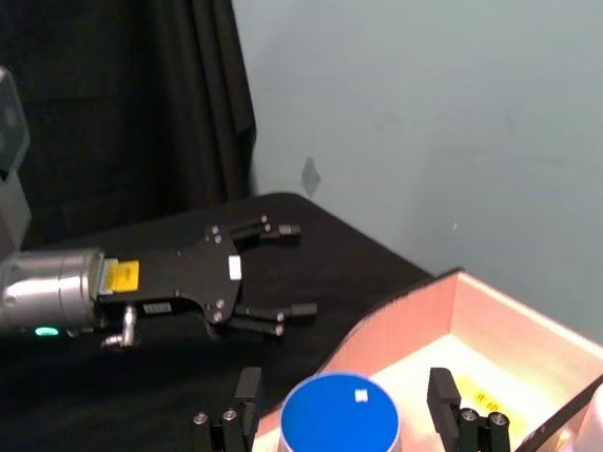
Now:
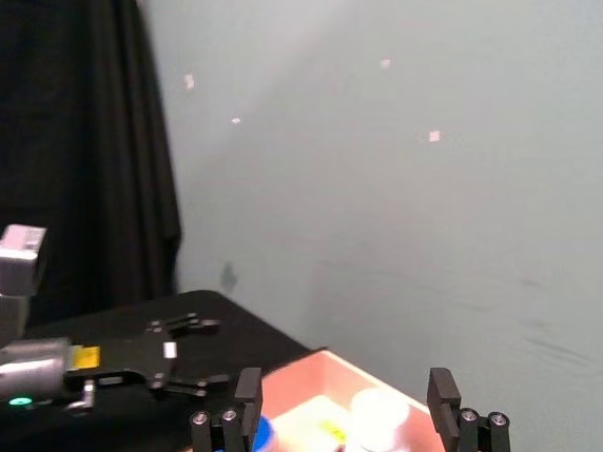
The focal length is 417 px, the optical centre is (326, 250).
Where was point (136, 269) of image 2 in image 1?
[207, 169]
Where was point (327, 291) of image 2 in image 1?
[440, 188]
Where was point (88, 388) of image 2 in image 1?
[127, 318]
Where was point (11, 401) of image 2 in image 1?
[36, 331]
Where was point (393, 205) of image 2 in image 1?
[569, 45]
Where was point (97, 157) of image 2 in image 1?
[152, 35]
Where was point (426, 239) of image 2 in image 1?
out of view
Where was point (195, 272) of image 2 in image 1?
[270, 171]
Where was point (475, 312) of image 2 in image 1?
out of view
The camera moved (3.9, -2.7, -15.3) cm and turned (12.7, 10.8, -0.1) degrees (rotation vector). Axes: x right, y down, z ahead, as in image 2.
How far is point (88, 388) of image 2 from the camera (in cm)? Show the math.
In image 1: (127, 318)
Lens distortion: small
With the camera's turn undone = (127, 318) rotated by (-12.7, -10.8, 0.1) degrees = (0, 433)
Parallax in x = 0 - 88 = -88 px
Pixels from centre = 0 - 326 = -326 px
Depth = (focal length * move right - pixels from centre * move ahead) / parallax = (417 * 3.9 - (-326) * (-15.3)) / (-88) = (1626.3 - 4987.8) / (-88) = -3361.5 / (-88) = 38.2 cm
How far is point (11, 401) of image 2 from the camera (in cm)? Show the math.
In image 1: (36, 331)
Lens distortion: small
With the camera's turn undone = (36, 331) rotated by (-12.7, -10.8, 0.1) degrees = (-133, 458)
Parallax in x = -133 - 11 = -144 px
Pixels from centre = -133 - 326 = -459 px
Depth = (focal length * move right - pixels from centre * move ahead) / parallax = (417 * 3.9 - (-459) * (-15.3)) / (-144) = (1626.3 - 7022.7) / (-144) = -5396.4 / (-144) = 37.5 cm
